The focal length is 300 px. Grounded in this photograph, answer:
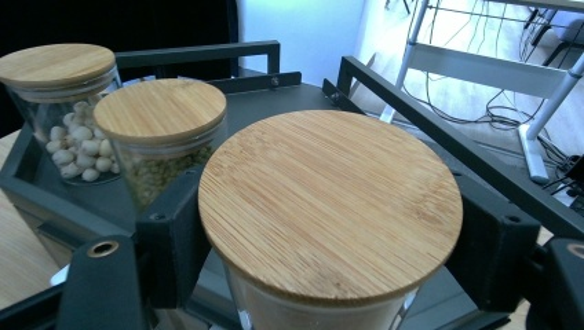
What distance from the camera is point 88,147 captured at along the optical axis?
0.21m

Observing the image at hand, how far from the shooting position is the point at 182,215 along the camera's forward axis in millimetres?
69

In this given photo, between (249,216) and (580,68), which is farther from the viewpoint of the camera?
(580,68)

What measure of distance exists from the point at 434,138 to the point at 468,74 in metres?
1.64

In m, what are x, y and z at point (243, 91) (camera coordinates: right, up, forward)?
(-0.058, 0.088, 0.359)

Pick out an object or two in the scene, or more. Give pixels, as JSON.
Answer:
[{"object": "glass jar", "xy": [324, 303]}]

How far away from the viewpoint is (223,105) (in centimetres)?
16.4

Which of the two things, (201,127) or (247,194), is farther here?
(201,127)

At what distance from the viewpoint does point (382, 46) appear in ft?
8.43

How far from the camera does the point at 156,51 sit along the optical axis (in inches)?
12.03

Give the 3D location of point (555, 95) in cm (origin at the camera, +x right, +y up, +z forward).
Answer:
(128.7, 33.5, 144.5)

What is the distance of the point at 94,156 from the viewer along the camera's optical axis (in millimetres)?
220

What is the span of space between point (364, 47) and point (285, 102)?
5.188ft

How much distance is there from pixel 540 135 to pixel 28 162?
216.8cm

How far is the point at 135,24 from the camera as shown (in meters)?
1.29

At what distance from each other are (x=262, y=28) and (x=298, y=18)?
230 mm

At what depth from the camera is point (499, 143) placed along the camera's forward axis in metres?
1.60

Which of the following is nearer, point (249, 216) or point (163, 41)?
point (249, 216)
